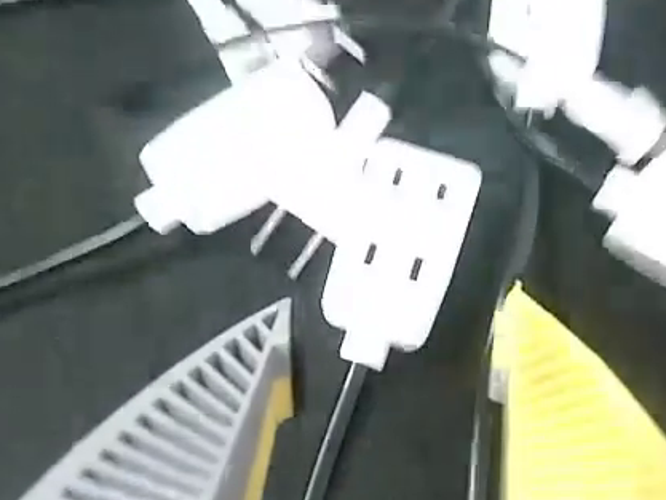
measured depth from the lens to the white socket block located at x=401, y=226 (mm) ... 181
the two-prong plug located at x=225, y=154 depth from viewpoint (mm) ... 189
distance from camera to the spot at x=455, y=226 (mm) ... 180
